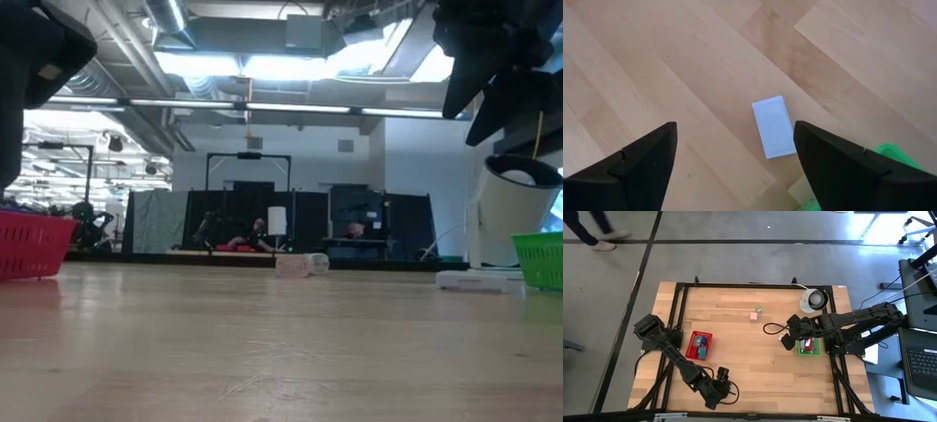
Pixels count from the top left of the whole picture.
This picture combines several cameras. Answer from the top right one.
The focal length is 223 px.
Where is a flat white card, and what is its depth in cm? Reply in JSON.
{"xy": [774, 126], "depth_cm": 23.9}
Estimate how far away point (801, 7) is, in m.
0.267
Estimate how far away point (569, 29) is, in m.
0.331
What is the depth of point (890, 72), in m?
0.237
